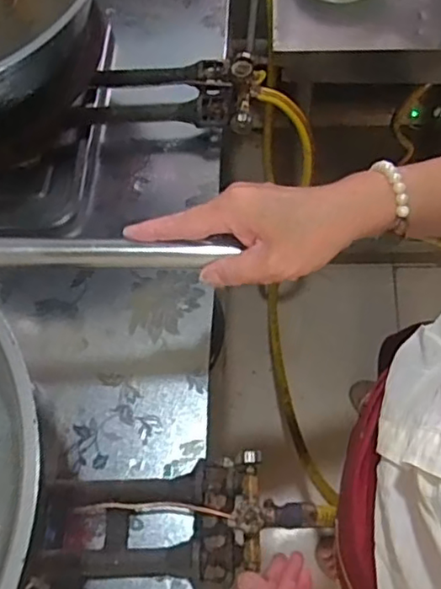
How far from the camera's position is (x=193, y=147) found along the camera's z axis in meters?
0.768

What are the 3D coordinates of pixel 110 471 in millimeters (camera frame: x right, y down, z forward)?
(-102, 168, 616)

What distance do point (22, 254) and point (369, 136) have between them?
4.252ft

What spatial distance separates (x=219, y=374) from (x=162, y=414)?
0.764 m

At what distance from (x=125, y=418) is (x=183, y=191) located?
273 mm

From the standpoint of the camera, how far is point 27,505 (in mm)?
376

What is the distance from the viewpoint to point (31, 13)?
0.724 metres

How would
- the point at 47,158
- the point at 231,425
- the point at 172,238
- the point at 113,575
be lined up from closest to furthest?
the point at 172,238, the point at 113,575, the point at 47,158, the point at 231,425

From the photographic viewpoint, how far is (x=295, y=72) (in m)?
0.843

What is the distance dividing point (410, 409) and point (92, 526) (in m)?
0.347

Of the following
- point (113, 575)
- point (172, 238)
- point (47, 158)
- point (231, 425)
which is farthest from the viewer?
point (231, 425)

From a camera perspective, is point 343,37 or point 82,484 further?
point 343,37

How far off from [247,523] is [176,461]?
0.113 m

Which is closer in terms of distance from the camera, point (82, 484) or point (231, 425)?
point (82, 484)

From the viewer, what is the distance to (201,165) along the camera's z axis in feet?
2.468

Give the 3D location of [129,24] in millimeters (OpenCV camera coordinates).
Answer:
(-131, -398, 883)

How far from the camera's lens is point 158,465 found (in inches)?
24.11

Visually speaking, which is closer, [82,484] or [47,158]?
[82,484]

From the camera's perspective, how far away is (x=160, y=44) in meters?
0.902

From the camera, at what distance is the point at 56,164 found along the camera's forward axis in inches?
30.39

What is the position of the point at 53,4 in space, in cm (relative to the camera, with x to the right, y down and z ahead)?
(-19.1, -33.9, 70.8)

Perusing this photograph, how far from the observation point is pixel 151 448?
2.034ft

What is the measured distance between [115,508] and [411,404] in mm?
304
